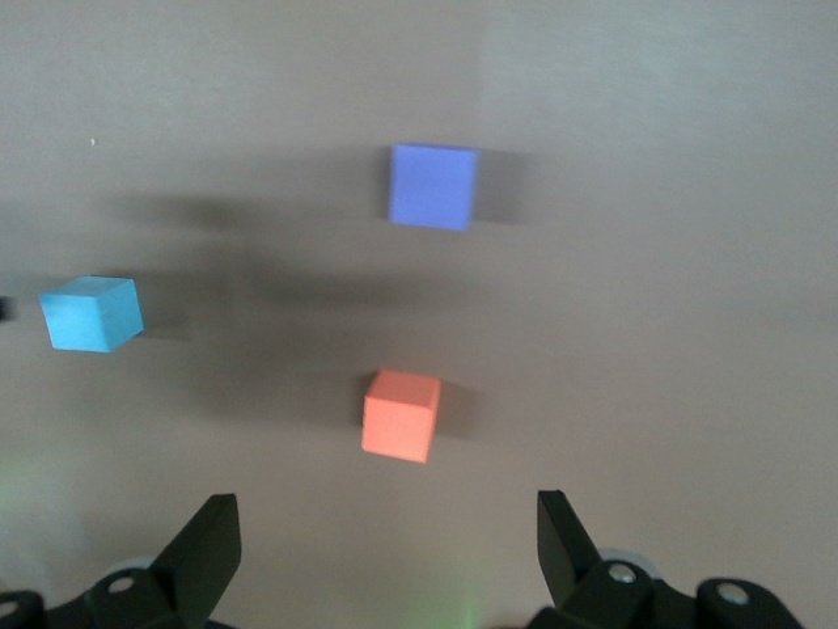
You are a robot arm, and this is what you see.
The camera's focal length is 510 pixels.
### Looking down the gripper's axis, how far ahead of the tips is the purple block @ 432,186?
24.0 cm.

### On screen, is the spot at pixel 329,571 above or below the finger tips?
Below.

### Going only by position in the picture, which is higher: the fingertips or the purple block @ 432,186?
The purple block @ 432,186.

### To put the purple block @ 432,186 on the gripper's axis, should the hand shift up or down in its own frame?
Up.

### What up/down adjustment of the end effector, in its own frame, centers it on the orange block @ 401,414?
Down: 6.8 cm.

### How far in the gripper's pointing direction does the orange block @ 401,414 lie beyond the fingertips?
30.5 cm.

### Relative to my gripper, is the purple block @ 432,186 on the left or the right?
Right.

